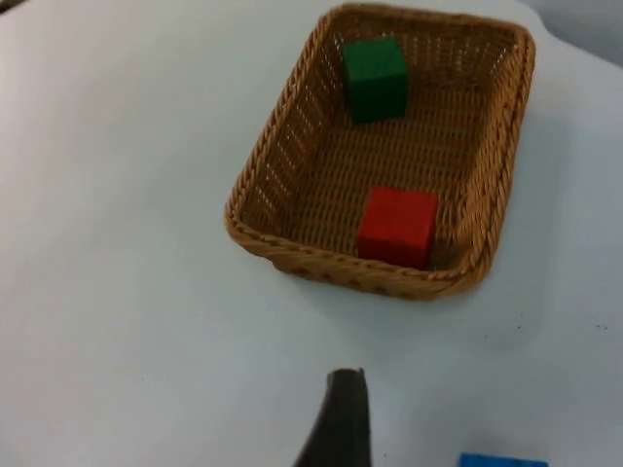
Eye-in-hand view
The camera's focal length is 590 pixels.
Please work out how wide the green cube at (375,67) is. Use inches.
2.1 inches

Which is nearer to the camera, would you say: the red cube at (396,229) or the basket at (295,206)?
the red cube

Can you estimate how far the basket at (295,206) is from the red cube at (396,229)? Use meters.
0.118 meters

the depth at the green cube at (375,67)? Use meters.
0.515 meters

